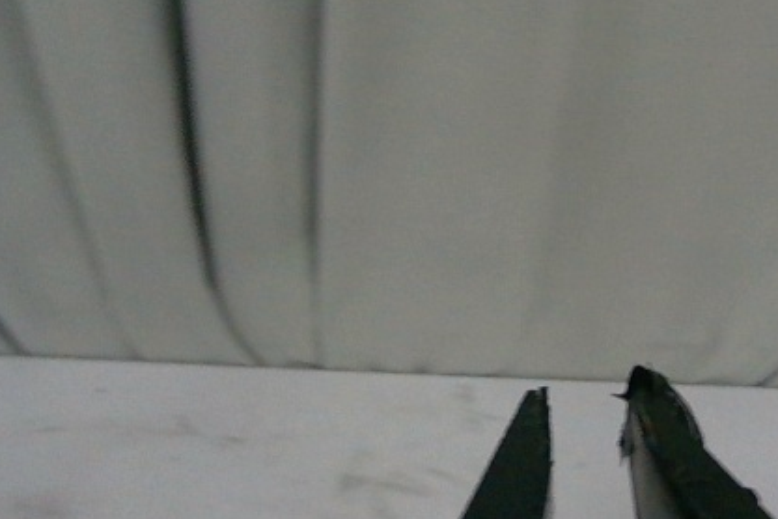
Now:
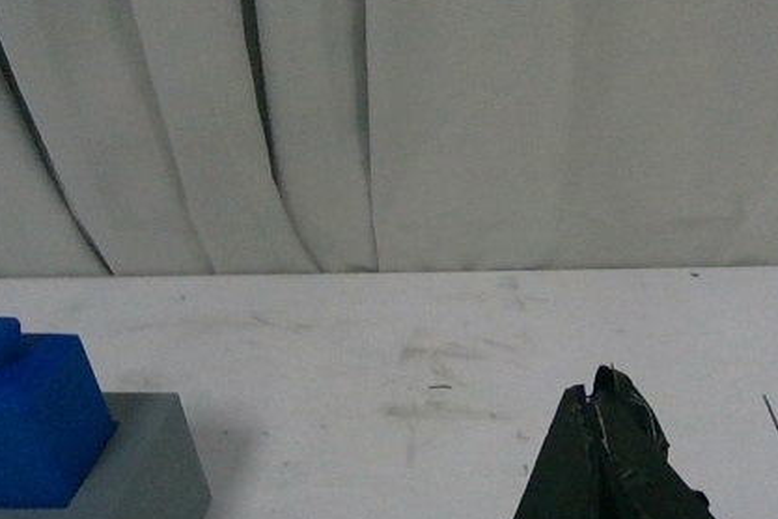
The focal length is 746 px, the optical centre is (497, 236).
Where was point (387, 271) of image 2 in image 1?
[332, 369]
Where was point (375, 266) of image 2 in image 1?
[320, 363]
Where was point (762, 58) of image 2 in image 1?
[757, 196]
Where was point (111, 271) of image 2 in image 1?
[21, 352]
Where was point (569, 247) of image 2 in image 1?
[532, 360]
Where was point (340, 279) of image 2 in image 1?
[279, 376]
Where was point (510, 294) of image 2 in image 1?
[464, 408]
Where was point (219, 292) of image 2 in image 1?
[142, 385]
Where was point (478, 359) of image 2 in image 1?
[423, 495]
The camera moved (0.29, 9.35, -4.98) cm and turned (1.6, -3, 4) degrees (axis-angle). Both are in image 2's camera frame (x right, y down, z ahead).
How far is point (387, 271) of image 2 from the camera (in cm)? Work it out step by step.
Same point in image 1: (332, 369)
Lens distortion: small
Without the rotation = (332, 369) rotated by (-1.6, 3, -4) degrees = (382, 399)
Shift in y = 399 − 271 = 128 px
Pixels from centre = 399 − 236 = 163 px
Depth = (focal length × move down − pixels from centre × move ahead) / shift = (746 × 9.35 − 163 × (-4.98)) / 128 = (6975.1 − (-811.74)) / 128 = 7786.84 / 128 = 60.8 cm
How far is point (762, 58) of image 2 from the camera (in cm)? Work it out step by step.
Same point in image 1: (757, 196)
Lens distortion: small
Without the rotation = (757, 196) rotated by (-1.6, 3, -4) degrees = (798, 197)
Shift in y = 197 − 58 = 139 px
Pixels from centre = 197 − 236 = -39 px
Depth = (focal length × move down − pixels from centre × move ahead) / shift = (746 × 9.35 − (-39) × (-4.98)) / 139 = (6975.1 − 194.22) / 139 = 6780.88 / 139 = 48.8 cm
